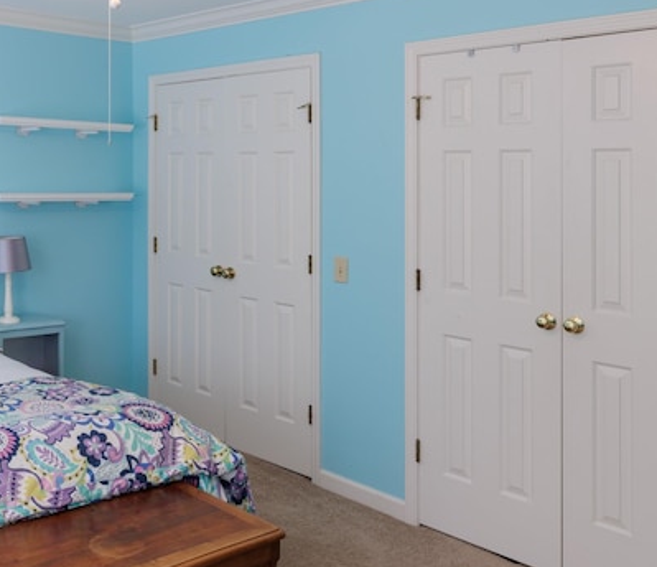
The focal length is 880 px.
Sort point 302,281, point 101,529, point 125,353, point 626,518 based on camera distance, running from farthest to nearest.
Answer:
point 125,353, point 302,281, point 626,518, point 101,529

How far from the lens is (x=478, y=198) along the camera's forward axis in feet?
11.3

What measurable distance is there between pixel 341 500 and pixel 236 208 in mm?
1564

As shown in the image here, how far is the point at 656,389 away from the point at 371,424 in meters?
1.34

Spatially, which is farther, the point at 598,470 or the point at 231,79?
the point at 231,79

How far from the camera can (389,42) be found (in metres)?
3.74

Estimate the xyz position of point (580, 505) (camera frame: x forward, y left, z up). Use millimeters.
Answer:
(3178, -909, -801)

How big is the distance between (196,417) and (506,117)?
247cm

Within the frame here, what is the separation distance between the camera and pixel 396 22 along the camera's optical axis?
3.71 meters

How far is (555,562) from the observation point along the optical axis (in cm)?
326

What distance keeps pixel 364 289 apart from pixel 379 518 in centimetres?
100

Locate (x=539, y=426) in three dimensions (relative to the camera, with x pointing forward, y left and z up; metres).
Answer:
(3.29, -0.79, -0.53)

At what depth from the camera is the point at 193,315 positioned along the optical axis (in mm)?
4818

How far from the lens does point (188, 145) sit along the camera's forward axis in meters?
4.75

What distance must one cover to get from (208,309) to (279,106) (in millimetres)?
1171

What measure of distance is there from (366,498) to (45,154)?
251 cm

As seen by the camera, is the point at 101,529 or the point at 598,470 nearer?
the point at 101,529

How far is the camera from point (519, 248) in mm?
3317

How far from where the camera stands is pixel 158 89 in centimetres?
491

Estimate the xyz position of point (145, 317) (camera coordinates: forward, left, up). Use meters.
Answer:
(5.11, 1.07, -0.20)

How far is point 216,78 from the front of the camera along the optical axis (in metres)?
4.56

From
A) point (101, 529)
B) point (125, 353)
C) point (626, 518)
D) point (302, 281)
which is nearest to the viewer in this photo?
point (101, 529)
